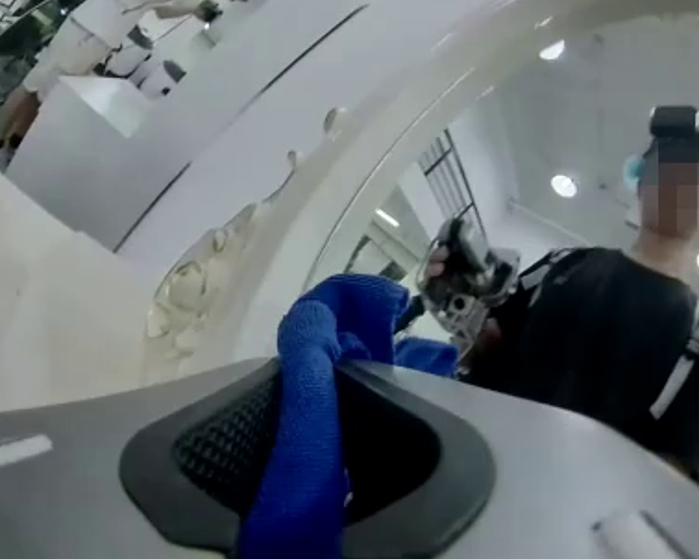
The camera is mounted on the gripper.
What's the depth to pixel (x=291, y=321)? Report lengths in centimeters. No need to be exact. Roughly 11 centimeters.
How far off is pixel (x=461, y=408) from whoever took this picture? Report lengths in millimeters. Roughly 75 millimeters.
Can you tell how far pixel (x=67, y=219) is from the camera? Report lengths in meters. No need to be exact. Roughly 0.83 meters.
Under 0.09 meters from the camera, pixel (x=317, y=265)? No.
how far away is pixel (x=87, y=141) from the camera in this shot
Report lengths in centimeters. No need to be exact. Roughly 71 centimeters.
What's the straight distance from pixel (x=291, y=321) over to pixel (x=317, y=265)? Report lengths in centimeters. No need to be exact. Roughly 10 centimeters.
